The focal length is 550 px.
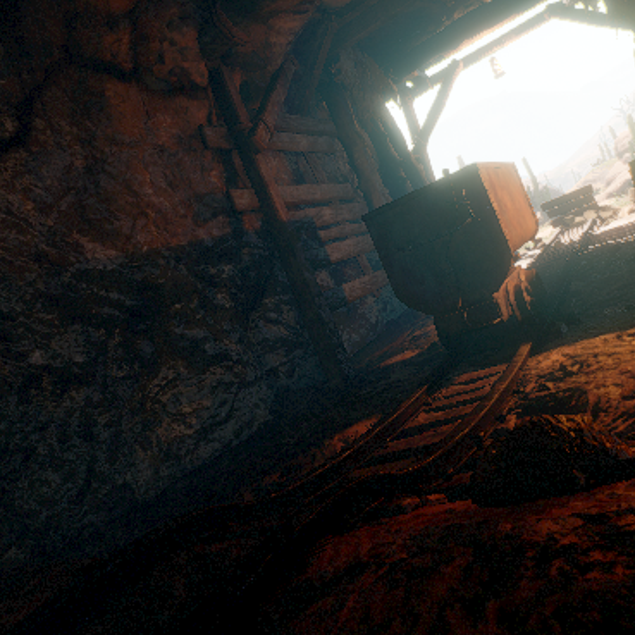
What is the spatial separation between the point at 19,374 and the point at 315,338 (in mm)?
2768

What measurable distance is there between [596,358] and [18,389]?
3.76 metres

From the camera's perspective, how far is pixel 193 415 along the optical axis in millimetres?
5493

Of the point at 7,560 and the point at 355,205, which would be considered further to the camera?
the point at 355,205

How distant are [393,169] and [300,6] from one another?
4007 millimetres

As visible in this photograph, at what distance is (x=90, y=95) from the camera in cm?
484

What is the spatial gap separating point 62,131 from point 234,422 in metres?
3.12

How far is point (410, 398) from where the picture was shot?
377cm

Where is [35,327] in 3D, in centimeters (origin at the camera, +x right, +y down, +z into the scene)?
(-207, 6, 429)

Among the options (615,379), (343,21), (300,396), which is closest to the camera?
(615,379)

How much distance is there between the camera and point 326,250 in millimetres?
6733

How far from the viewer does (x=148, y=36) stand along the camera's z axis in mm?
5188

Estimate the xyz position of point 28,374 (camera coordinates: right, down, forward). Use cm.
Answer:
(-203, 38, 414)

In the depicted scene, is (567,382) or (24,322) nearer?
(567,382)

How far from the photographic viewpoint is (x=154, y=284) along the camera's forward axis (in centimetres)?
527

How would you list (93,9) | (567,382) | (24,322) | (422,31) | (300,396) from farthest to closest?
1. (422,31)
2. (300,396)
3. (93,9)
4. (24,322)
5. (567,382)

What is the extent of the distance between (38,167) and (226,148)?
1876mm

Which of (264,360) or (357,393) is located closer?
(357,393)

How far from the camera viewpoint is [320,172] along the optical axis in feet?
24.2

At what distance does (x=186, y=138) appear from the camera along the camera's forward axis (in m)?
5.70

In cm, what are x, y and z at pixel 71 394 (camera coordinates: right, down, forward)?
(-183, 56, 436)

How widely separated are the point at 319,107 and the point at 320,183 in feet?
6.00

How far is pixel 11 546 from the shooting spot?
3.37 metres
